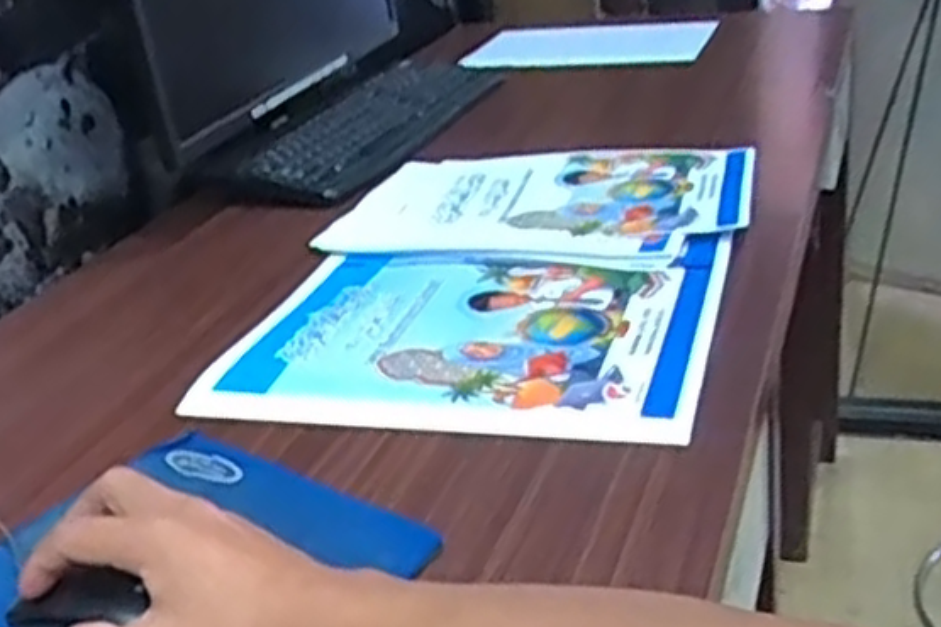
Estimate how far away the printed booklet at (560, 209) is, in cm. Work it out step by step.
Endpoints: (335, 220), (751, 212)
True size: about 35.6 cm
Size in pixels = sqrt((751 - 335)^2 + (220 - 212)^2) = 416 px
Focal length: about 1080 px
Depth = focal length * true size / size in pixels = 1080 * 35.6 / 416 = 92.4 cm
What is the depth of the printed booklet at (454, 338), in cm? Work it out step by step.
Endpoints: (193, 383), (705, 380)
True size: about 35.2 cm
Size in pixels = sqrt((705 - 193)^2 + (383 - 380)^2) = 512 px
Depth = focal length * true size / size in pixels = 1080 * 35.2 / 512 = 74.2 cm
